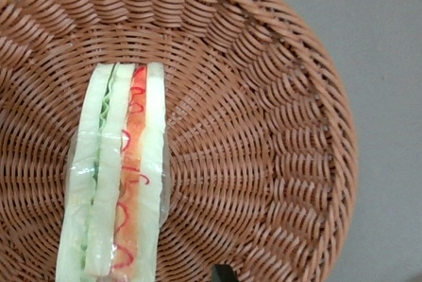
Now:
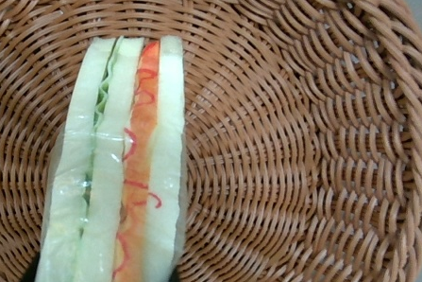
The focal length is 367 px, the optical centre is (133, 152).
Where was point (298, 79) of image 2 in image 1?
[254, 93]
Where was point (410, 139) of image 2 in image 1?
[330, 136]
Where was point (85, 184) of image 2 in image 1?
[94, 169]
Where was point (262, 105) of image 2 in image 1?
[226, 113]
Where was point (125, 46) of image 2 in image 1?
[121, 70]
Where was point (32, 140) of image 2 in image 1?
[48, 143]
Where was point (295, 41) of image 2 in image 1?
[248, 65]
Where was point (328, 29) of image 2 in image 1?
[269, 57]
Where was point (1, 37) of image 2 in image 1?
[24, 63]
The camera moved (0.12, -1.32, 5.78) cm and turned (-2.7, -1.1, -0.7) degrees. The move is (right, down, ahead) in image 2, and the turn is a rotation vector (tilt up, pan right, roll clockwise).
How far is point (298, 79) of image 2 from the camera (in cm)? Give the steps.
In image 1: (254, 93)
Lens distortion: small
With the camera's turn undone = (254, 93) rotated by (2.7, 1.1, 0.7) degrees = (264, 76)
Disparity in x = 264 - 298 = -34 px
Pixels from centre = 264 - 133 = 131 px
Depth = (focal length * move right - pixels from centre * move ahead) / disparity = (367 * 0.12 - 131 * 5.78) / (-34) = (44.04 - 757.18) / (-34) = -713.14 / (-34) = 21.0 cm
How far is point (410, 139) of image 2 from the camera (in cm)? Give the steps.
In image 1: (330, 136)
Lens distortion: small
With the camera's turn undone = (330, 136) rotated by (2.7, 1.1, 0.7) degrees = (340, 121)
Disparity in x = 340 - 410 = -70 px
Pixels from centre = 340 - 133 = 207 px
Depth = (focal length * move right - pixels from centre * move ahead) / disparity = (367 * 0.12 - 207 * 5.78) / (-70) = (44.04 - 1196.46) / (-70) = -1152.42 / (-70) = 16.5 cm
